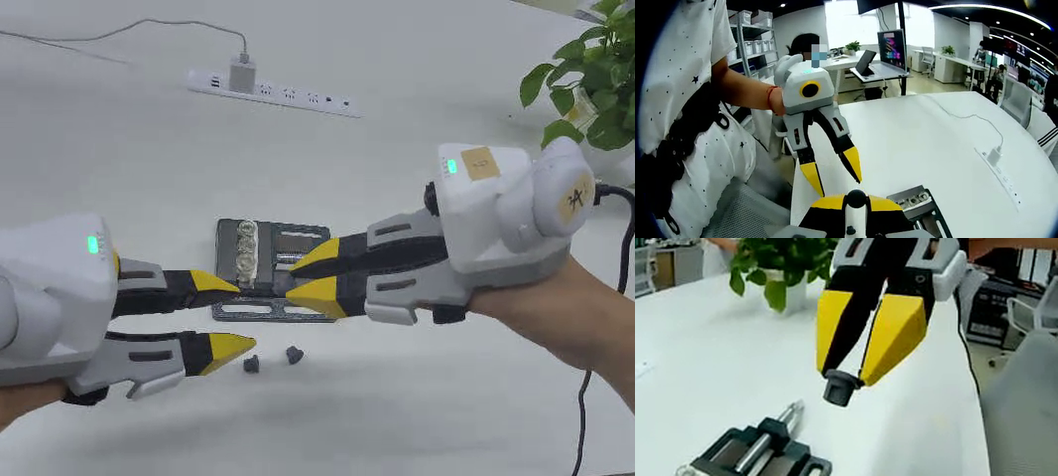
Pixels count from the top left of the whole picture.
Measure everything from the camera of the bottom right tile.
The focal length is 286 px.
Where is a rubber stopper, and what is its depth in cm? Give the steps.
Location: (838, 390)
Endpoints: (835, 405), (846, 373)
Size in pixels = √((846 - 835)² + (405 - 373)²) = 34 px
Physical size ≈ 1.6 cm
Distance = focal length · physical size / size in pixels = 286 · 1.6 / 34 = 13.5 cm
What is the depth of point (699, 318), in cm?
72.8
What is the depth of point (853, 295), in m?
0.15
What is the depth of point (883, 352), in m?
0.13
